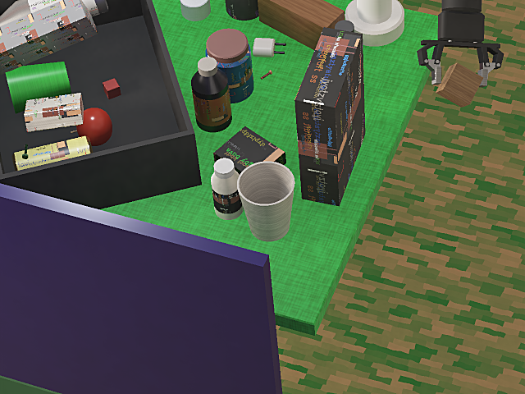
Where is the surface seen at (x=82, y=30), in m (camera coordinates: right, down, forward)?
(-0.282, -0.260, 2.782)

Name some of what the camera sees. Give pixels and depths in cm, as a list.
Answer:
- box [330, 116]: 255.1 cm

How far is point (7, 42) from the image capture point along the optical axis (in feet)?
8.989

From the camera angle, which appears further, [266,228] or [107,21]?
[107,21]

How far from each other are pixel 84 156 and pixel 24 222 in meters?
0.339

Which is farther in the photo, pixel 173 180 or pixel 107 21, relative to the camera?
pixel 107 21

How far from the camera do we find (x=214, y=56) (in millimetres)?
2778

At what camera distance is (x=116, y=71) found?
291.4 cm

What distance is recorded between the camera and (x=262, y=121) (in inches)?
111.34

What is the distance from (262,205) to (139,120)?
0.350 meters

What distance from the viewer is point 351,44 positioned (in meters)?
2.611

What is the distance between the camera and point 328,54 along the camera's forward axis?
8.534 feet

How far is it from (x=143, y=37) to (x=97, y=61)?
0.092 meters

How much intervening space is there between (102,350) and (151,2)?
2.078 feet

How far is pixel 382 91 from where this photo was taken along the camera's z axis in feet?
9.359

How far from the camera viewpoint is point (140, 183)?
2.712 meters

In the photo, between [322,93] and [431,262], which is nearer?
[322,93]

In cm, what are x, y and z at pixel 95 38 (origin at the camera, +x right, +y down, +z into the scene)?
(-27.9, -26.5, 296.7)
